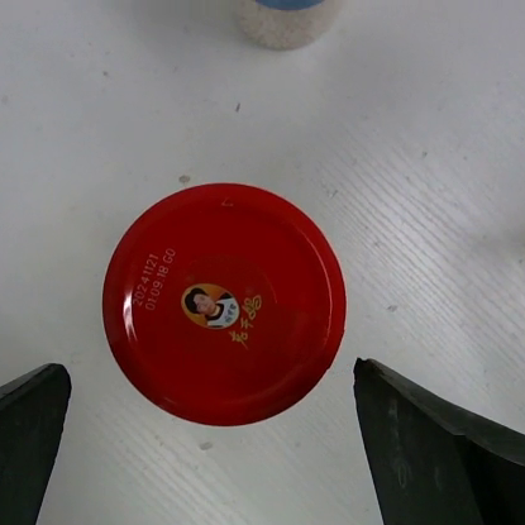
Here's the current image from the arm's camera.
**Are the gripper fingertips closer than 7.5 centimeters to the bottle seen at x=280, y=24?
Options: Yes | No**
No

